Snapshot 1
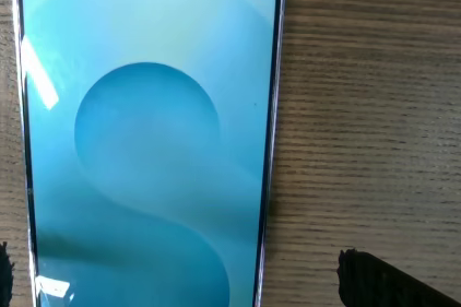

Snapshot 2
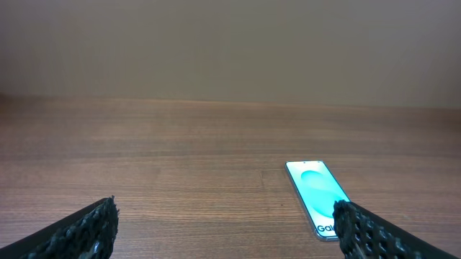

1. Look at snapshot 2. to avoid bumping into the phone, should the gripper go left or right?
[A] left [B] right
A
